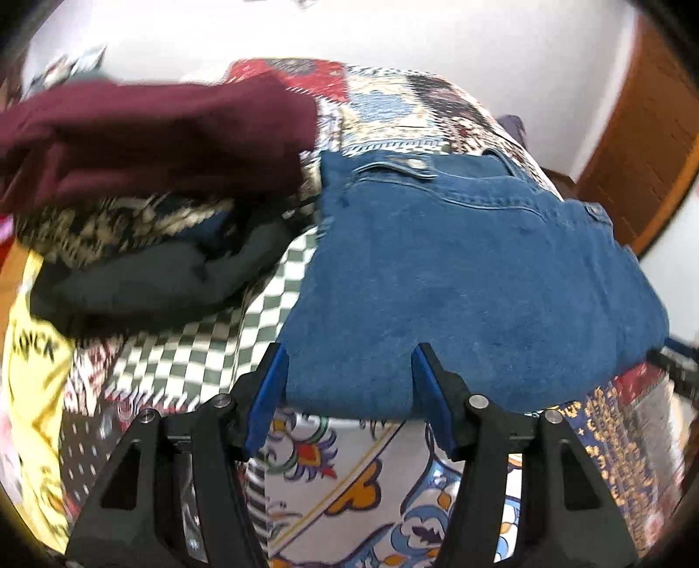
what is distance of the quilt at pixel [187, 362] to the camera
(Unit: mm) approximately 170 millimeters
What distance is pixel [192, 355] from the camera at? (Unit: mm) approximately 176 millimeters
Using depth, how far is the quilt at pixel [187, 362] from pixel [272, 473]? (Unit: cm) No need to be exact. approximately 11 centimeters
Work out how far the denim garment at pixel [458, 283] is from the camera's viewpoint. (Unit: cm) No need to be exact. approximately 15 centimeters
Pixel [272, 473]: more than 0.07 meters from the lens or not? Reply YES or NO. YES
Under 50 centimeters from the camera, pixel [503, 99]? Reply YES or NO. NO
